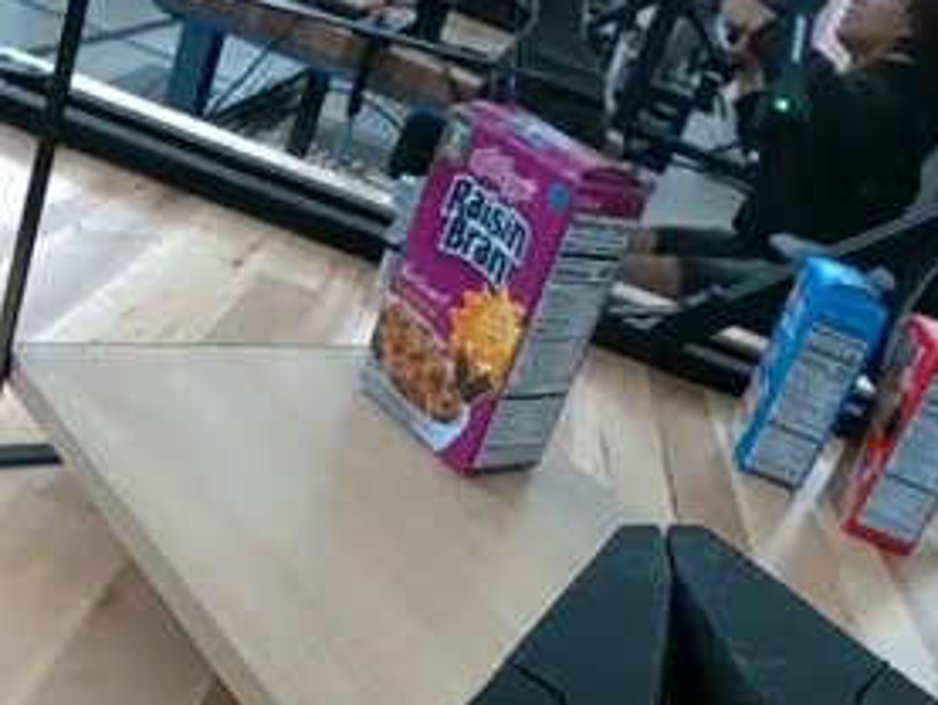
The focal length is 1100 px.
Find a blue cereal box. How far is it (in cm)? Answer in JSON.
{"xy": [827, 330], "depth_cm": 64.0}
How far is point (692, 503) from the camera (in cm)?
60.0
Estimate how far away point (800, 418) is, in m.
0.661
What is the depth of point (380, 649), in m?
0.312
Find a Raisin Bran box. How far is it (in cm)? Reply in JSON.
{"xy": [526, 211], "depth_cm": 40.2}
